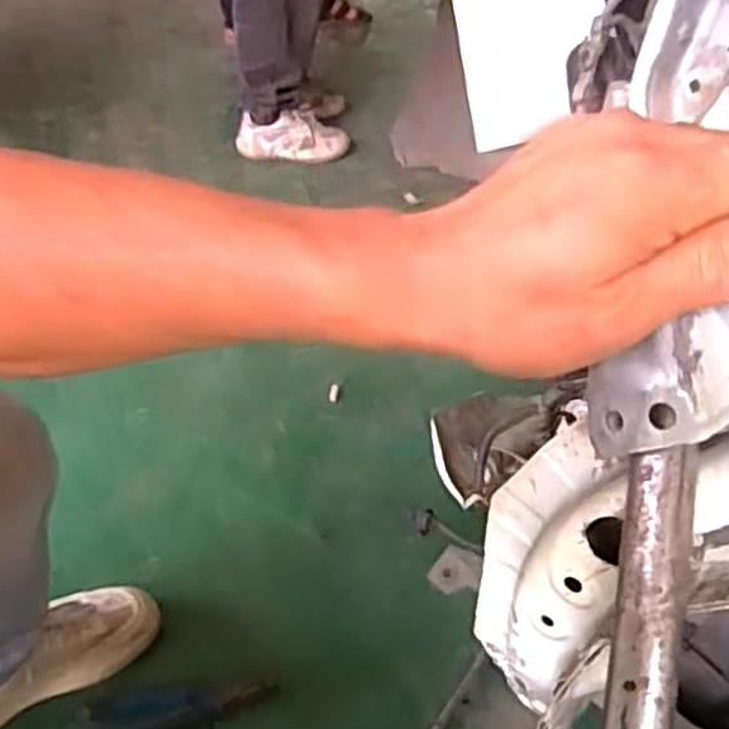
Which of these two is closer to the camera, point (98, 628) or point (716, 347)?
point (716, 347)

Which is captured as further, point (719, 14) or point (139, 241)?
point (719, 14)

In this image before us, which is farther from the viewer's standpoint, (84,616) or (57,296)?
(84,616)

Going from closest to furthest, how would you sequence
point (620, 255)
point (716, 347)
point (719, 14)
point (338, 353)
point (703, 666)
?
point (620, 255)
point (716, 347)
point (719, 14)
point (703, 666)
point (338, 353)

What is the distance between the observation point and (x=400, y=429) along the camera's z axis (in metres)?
1.293

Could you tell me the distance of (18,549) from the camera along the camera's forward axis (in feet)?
1.843

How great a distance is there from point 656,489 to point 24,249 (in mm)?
225

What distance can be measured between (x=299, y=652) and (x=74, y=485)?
38.4 cm

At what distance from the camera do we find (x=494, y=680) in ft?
3.062

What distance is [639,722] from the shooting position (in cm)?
25.2

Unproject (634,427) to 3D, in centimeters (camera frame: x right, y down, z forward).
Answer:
(8.9, 2.1, 27.7)

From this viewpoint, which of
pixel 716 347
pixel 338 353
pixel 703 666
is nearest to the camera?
pixel 716 347

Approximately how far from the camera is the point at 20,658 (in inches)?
30.72

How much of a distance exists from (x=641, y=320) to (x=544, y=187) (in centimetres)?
5.0

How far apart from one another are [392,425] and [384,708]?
0.480 metres

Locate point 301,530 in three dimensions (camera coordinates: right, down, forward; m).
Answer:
(-0.081, 0.221, 1.126)

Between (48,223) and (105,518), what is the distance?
0.868 m

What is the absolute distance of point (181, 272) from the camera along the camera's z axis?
297 millimetres

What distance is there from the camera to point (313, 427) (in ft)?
4.266

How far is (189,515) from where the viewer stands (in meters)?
1.128

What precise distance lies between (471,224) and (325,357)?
112.0 centimetres

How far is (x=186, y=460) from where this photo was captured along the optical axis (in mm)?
1198

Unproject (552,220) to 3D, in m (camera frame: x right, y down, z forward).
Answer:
(0.056, -0.042, 0.255)
